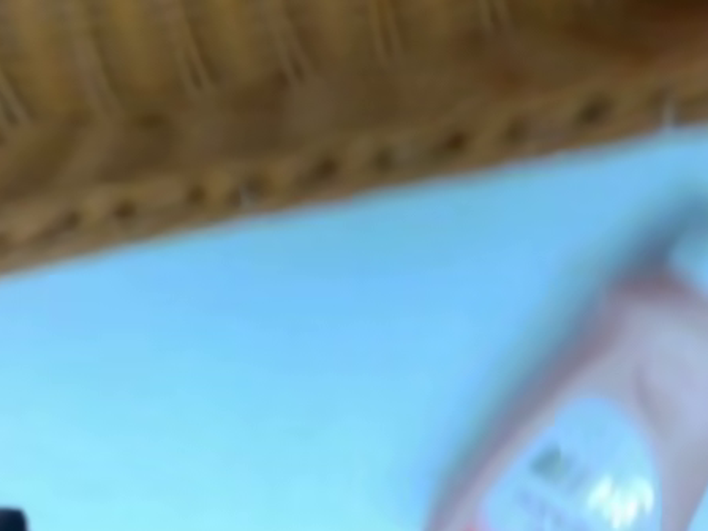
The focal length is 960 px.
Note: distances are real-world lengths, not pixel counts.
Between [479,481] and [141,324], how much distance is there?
10.8 centimetres

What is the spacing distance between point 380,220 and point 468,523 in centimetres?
8.8

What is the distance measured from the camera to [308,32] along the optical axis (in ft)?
0.800

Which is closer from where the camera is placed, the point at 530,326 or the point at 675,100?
the point at 675,100

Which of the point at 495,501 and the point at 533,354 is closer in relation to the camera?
the point at 495,501

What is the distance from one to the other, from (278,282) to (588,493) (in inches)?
4.01

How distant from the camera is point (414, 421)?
26.8 centimetres

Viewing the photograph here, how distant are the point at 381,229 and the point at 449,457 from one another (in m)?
0.067

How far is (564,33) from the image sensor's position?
228 mm

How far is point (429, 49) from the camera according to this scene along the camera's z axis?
0.240 m

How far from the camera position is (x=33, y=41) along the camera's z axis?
0.251 metres

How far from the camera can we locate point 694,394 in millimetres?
213

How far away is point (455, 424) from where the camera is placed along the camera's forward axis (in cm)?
26.7

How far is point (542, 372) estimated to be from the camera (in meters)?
0.265

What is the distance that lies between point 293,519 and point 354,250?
3.09 inches

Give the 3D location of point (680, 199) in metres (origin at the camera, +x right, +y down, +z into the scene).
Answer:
(0.088, -0.018, 0.261)

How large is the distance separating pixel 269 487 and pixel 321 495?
0.015 m

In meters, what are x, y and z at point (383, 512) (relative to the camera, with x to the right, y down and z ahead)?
(0.008, 0.070, 0.270)

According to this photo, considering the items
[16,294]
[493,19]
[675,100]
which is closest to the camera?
[675,100]

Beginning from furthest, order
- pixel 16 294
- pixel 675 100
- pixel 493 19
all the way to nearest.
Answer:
pixel 16 294 > pixel 493 19 > pixel 675 100

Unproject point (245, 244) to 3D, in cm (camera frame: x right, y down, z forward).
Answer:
(-3.0, -0.6, 27.0)

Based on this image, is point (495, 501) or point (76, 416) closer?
point (495, 501)

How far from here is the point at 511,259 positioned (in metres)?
0.265
